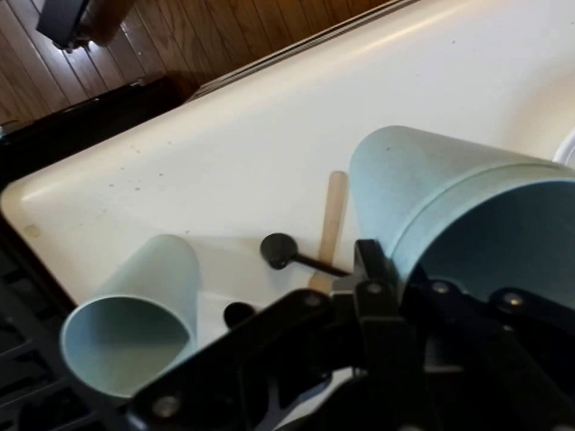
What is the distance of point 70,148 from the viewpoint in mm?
617

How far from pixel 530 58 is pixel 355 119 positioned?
159 millimetres

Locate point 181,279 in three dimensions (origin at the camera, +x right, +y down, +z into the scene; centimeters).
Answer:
(-8.4, 5.1, 35.5)

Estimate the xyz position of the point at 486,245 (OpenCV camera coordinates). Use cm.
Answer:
(9.9, 1.5, 21.5)

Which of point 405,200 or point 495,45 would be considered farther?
point 495,45

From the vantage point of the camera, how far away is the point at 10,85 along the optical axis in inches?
50.30

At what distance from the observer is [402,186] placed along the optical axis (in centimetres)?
16.9

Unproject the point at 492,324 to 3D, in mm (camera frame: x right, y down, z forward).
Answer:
(48, 25, 100)

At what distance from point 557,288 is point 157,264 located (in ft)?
0.911

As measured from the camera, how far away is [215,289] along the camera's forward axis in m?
0.449

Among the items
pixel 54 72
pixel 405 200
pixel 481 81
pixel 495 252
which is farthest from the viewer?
pixel 54 72

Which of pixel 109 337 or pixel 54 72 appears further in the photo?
pixel 54 72

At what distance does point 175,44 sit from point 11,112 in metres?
0.521

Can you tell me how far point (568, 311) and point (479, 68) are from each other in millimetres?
317

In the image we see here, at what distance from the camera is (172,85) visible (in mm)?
1273

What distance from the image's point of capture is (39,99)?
1.295 metres

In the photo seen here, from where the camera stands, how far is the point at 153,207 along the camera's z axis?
0.409 meters

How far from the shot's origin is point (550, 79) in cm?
38.1

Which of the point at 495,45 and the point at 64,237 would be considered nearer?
the point at 495,45

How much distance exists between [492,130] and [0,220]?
45.5 centimetres

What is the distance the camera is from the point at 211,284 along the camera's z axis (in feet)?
1.462

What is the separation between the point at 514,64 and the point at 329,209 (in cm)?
20.5

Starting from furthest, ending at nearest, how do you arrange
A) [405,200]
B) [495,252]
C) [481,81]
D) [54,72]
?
[54,72] → [481,81] → [495,252] → [405,200]
